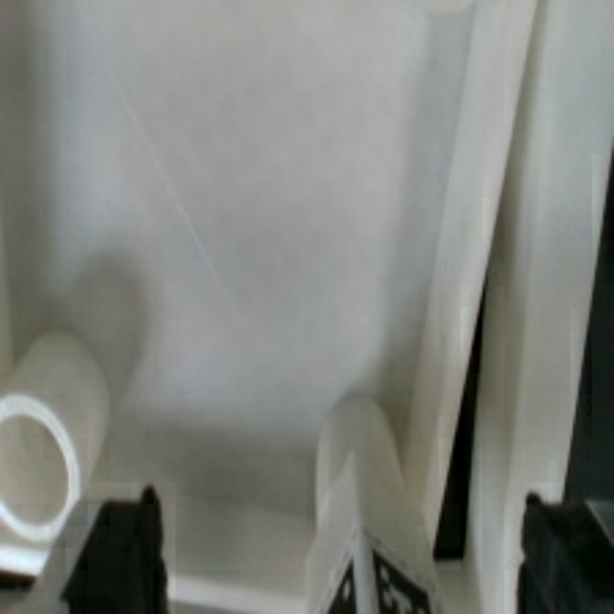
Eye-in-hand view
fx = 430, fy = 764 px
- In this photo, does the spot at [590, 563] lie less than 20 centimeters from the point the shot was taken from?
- yep
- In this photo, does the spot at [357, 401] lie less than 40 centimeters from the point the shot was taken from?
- yep
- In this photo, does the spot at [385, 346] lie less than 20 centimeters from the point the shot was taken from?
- yep
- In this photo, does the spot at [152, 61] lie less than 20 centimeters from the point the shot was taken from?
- yep
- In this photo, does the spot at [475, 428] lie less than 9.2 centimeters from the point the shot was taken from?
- nope
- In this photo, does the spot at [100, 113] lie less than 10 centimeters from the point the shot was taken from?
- nope
